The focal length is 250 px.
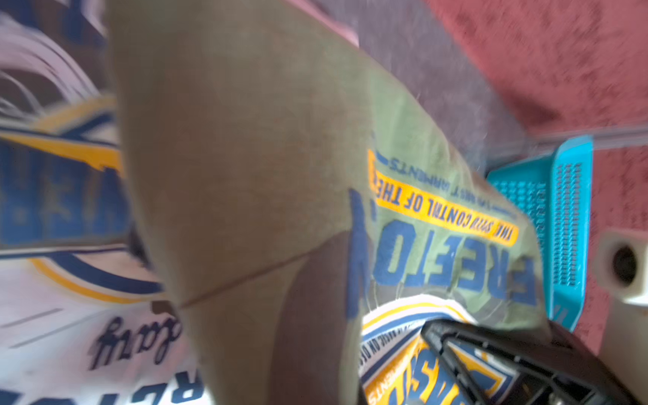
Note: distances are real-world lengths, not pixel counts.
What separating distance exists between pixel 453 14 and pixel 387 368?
0.446 metres

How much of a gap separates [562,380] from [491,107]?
459 millimetres

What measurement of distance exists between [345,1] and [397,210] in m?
0.236

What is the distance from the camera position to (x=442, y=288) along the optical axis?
15.9 centimetres

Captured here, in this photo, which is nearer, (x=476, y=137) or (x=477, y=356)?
(x=477, y=356)

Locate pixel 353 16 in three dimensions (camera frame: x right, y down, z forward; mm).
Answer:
(30, -180, 269)

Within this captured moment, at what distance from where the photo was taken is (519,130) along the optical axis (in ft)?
1.886

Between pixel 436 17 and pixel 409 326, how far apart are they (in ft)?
1.263

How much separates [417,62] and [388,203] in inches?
11.36

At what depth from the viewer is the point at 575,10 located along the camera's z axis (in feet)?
1.118

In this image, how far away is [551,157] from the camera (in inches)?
15.21

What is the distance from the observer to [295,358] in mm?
70

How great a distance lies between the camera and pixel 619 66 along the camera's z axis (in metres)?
0.413

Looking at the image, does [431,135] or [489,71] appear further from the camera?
[489,71]

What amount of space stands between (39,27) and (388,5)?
308 mm

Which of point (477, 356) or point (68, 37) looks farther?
point (477, 356)

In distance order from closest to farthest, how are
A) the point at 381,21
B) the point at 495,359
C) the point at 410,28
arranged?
the point at 495,359, the point at 381,21, the point at 410,28

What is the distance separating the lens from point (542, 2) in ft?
1.114

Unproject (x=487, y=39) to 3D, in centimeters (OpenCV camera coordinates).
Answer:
(25.7, -23.9, 41.1)

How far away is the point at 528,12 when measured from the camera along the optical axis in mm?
356

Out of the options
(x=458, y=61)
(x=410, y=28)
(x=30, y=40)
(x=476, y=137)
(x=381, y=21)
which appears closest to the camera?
(x=30, y=40)

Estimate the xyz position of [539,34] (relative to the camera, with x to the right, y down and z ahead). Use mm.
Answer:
(317, -230, 384)

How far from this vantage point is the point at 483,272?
166mm
